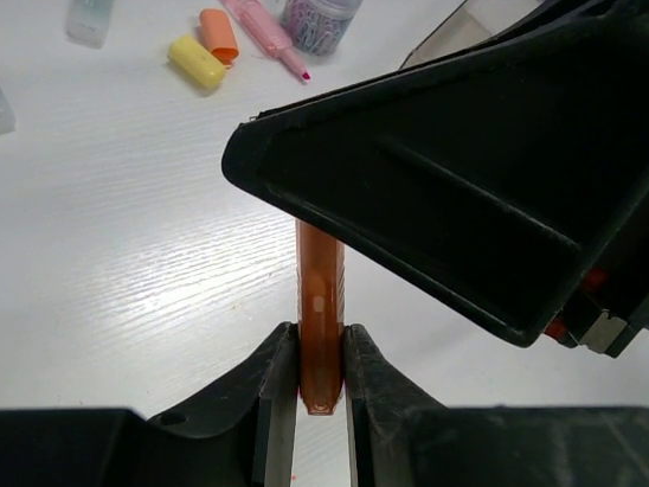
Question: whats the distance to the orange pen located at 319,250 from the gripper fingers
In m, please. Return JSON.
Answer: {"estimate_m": 0.038}

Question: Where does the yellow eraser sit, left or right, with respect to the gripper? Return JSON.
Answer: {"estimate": "left"}

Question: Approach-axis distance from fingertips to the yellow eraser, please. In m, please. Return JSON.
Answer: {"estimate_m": 0.266}

